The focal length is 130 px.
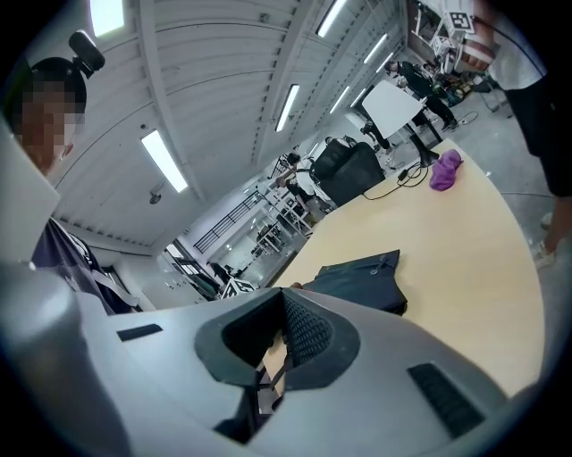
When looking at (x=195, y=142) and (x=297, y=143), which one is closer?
(x=195, y=142)

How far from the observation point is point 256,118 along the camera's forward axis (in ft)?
8.09

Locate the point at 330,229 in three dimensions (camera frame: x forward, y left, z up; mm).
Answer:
(833, -295, -41)

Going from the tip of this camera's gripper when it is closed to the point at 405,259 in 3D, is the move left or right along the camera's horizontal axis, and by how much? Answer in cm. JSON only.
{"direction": "right", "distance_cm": 29.2}

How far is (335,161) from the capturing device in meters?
0.88

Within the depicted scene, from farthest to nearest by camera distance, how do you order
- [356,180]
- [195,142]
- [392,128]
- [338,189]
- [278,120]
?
1. [278,120]
2. [195,142]
3. [338,189]
4. [356,180]
5. [392,128]

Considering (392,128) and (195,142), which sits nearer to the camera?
(392,128)

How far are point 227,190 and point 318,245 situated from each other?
11.167 ft

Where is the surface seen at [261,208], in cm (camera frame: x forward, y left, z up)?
(411.5, 69.2, 46.6)

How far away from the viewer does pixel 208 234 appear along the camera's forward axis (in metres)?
3.80

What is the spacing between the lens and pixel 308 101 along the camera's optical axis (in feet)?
10.19

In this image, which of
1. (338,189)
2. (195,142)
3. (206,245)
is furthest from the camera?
(206,245)

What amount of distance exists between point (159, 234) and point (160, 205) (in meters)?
1.00

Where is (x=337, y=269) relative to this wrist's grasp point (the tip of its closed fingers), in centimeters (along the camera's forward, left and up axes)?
(33.4, -19.4, -10.7)

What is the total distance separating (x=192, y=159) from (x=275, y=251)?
3177 mm

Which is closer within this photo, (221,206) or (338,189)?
(338,189)

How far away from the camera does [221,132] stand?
2.10m

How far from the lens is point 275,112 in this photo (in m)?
2.46

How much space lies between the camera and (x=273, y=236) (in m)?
4.10

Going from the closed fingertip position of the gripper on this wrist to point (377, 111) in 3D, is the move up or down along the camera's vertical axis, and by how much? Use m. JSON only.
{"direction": "up", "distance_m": 0.504}

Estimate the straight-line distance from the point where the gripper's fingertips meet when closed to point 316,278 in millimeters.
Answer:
437

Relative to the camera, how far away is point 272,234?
4100 millimetres

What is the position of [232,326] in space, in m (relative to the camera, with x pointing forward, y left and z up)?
(0.059, 0.027, -0.055)

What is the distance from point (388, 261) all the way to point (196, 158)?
2.94 metres

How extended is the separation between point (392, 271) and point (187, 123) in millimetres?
2534

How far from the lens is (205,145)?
6.700 ft

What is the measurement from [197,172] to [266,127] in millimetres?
1859
